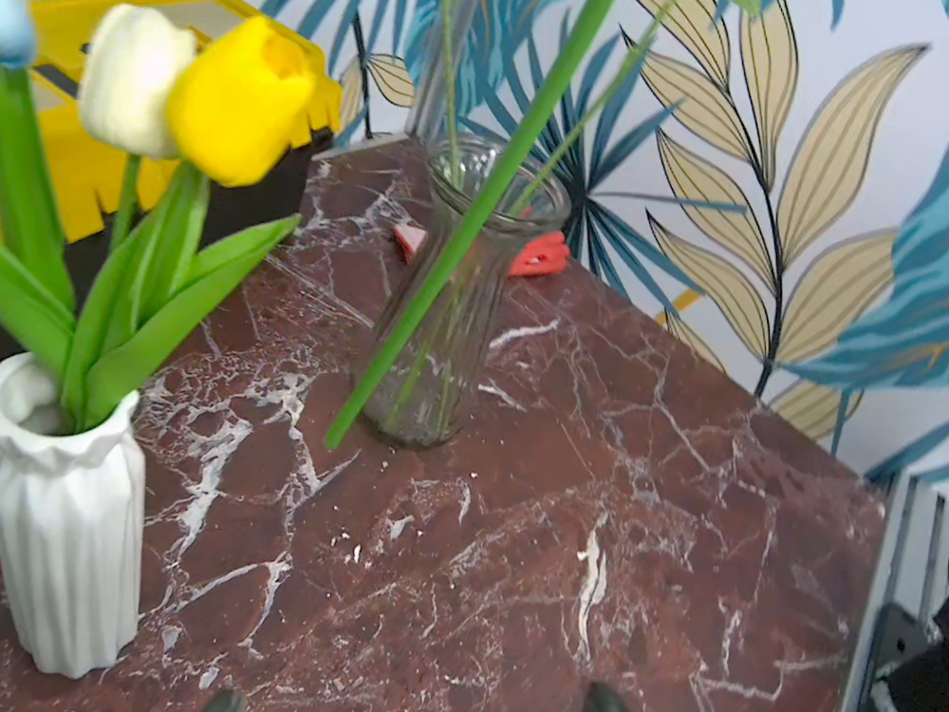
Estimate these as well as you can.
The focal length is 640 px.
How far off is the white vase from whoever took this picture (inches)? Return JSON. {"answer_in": 10}
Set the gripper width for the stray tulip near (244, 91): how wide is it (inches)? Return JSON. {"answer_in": 2}
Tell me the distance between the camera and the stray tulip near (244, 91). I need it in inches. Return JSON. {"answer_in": 7}
